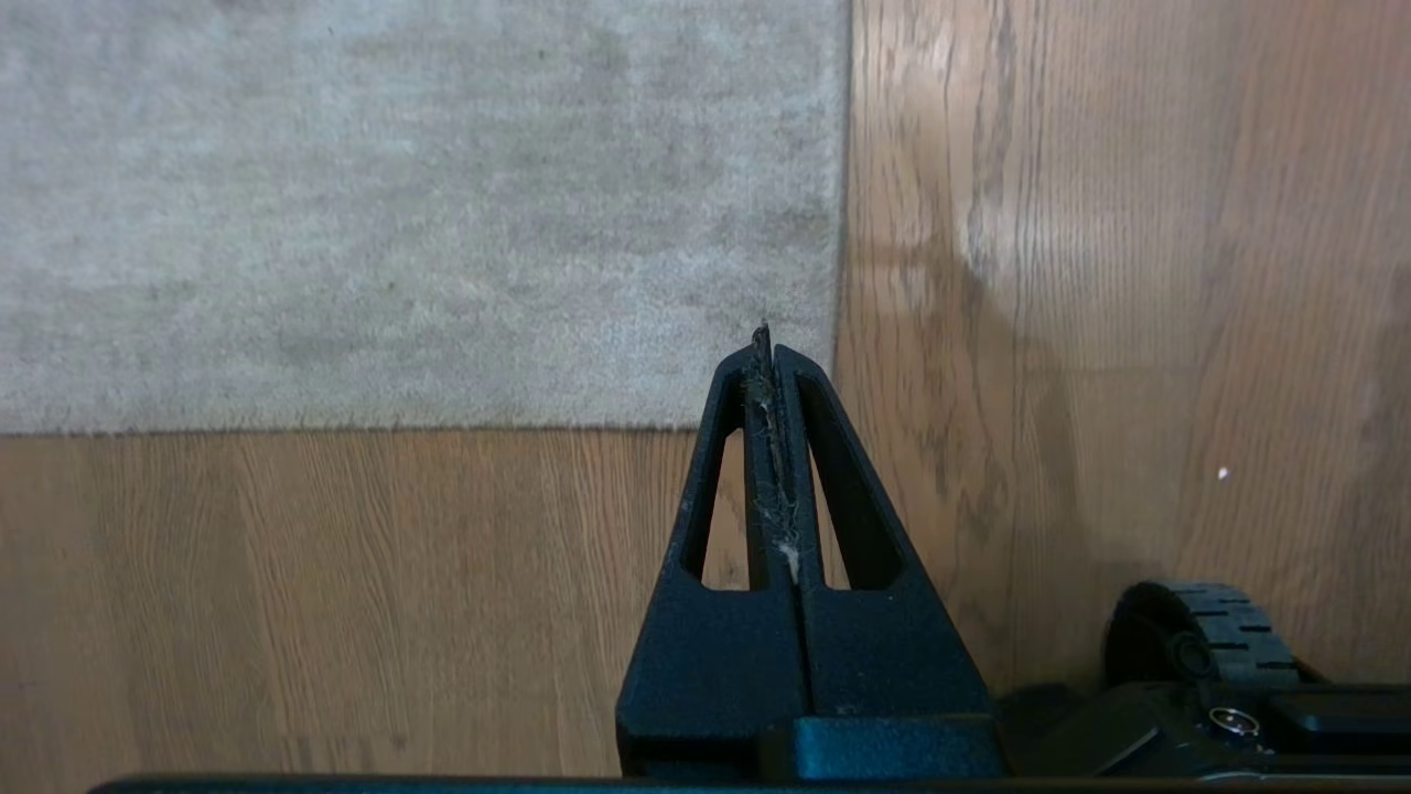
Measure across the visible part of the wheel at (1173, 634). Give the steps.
Real span: about 11.4 cm
Edges: (1107, 634), (1274, 634)
Span in the image = 1274 - 1107 = 167 px
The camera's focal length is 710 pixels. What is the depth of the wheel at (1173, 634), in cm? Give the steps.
Distance from the camera = focal length * real span / span in the image = 710 * 11.4 / 167 = 48.5 cm
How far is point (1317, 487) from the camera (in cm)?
56.0
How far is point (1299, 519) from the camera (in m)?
0.566
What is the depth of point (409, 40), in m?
0.514
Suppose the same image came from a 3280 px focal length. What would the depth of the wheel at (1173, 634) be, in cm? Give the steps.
Distance from the camera = focal length * real span / span in the image = 3280 * 11.4 / 167 = 223.9 cm
